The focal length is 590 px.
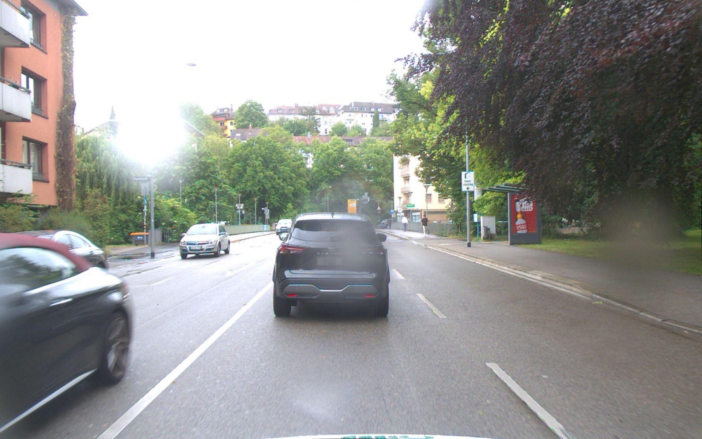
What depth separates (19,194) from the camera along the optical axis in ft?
71.2

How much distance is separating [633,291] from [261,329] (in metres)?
7.29

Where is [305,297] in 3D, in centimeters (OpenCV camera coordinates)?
(-73, 112, 844)

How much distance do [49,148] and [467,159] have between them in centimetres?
2349

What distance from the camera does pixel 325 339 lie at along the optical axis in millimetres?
7894

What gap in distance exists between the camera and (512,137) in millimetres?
18911

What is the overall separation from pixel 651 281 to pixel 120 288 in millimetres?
10762

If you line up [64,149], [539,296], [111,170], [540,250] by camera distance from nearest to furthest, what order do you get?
[539,296] → [540,250] → [64,149] → [111,170]

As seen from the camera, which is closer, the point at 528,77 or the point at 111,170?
the point at 528,77

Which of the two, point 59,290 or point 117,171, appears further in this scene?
point 117,171

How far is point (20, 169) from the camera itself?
21849mm

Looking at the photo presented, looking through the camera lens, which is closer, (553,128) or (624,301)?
(624,301)

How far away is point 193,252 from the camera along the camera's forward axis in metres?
26.0

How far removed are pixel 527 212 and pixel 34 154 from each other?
74.1 ft

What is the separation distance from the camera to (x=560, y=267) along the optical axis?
51.3 feet

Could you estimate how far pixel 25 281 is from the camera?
195 inches

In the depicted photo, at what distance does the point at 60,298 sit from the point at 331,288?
4378 mm

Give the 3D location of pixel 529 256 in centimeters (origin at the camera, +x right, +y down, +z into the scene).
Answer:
(583, 131, 1992)

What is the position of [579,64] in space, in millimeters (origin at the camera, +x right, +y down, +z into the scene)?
(3980, -2571, 10558)

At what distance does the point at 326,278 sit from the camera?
27.8 feet

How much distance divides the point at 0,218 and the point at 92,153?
22.2m

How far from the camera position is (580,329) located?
8313 mm

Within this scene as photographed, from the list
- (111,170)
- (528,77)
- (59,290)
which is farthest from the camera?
(111,170)
